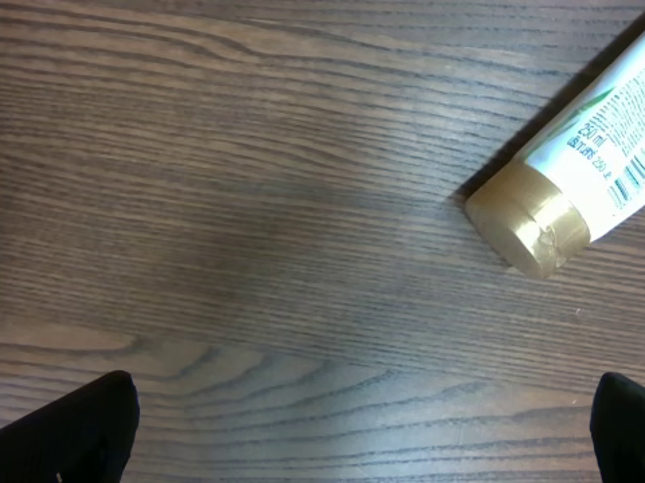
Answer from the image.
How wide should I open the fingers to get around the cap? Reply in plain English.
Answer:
I'd put it at 4.5 cm.
